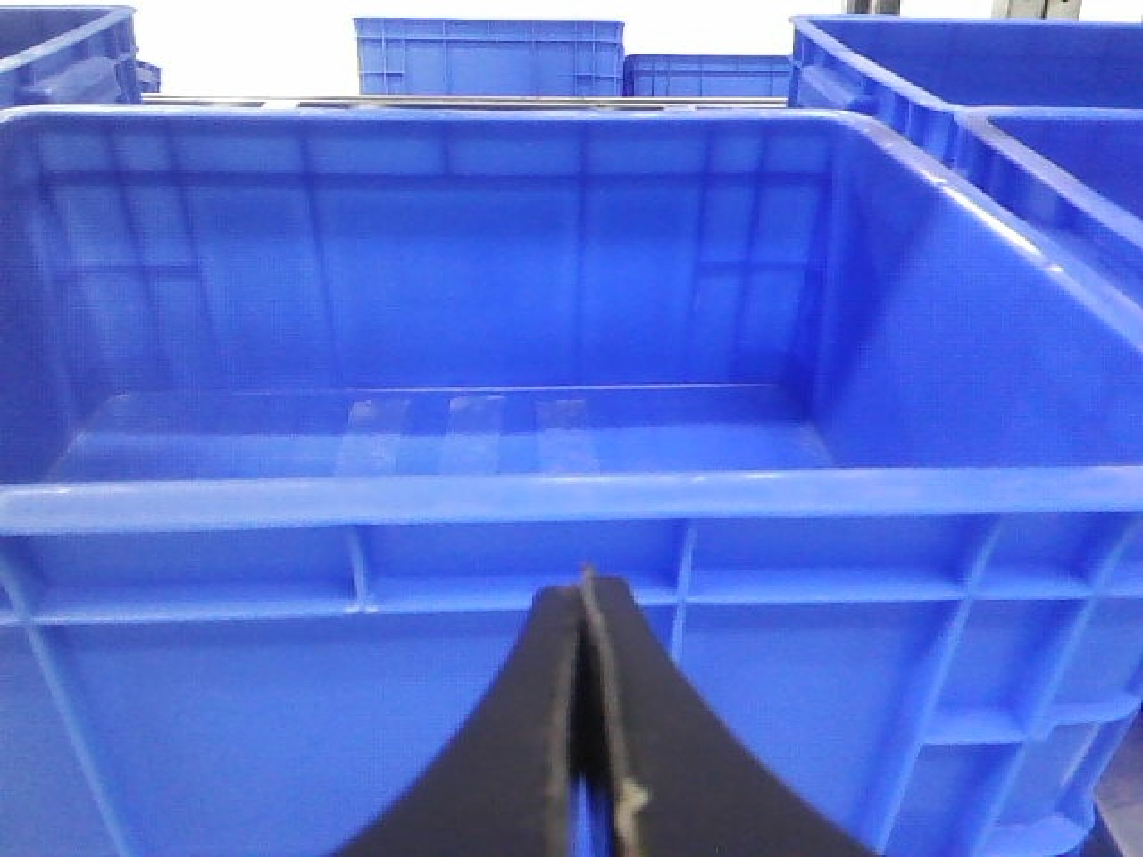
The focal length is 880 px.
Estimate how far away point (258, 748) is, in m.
0.22
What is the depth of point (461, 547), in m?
0.18
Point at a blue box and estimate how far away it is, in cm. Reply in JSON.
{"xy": [1045, 70], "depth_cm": 75.0}
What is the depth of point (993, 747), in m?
0.23
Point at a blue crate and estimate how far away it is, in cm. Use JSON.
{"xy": [406, 54], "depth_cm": 141.4}
